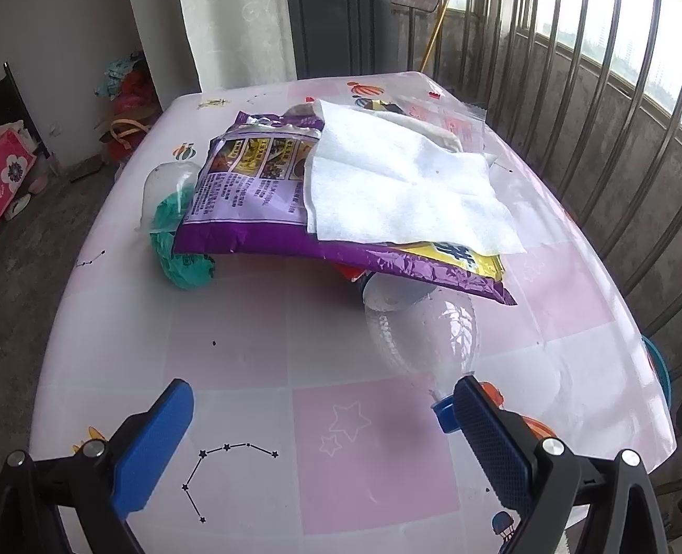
Seen from the camera, of point column 310, row 309 and point column 325, row 509 the further one is point column 310, row 309.
Point column 459, row 225 lies at a distance from point column 120, row 312 of about 11.0 inches.
The range from the camera to point column 102, row 196 is 47.7 inches.
Point column 180, row 52 appears at a camera distance of 28.7 inches.
When point column 120, row 312 and point column 459, row 225 are compared by camera distance, the farther is point column 120, row 312.
Relative to the camera, point column 315, row 410 sits at a depth of 7.5 inches.
